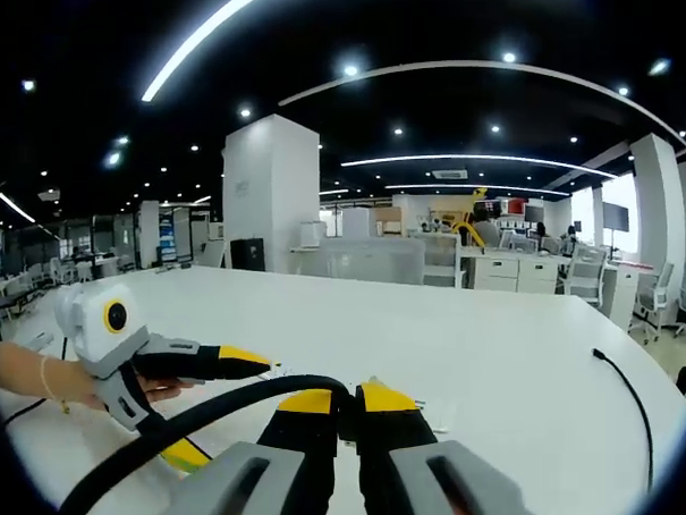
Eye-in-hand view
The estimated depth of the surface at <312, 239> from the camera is 2.67 m.
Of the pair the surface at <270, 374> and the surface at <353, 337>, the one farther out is the surface at <353, 337>.
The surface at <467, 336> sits 0.38 m from the camera.
